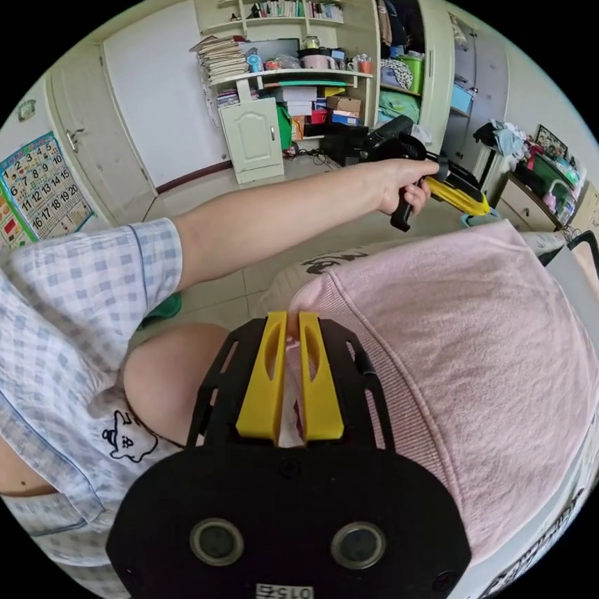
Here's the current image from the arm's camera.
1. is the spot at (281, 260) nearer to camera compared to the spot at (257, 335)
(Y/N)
N
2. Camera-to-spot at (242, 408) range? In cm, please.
6.1 cm
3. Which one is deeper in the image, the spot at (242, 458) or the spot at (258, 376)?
the spot at (258, 376)
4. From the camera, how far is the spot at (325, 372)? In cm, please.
7.7 cm
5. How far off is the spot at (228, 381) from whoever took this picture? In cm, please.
7.0 cm
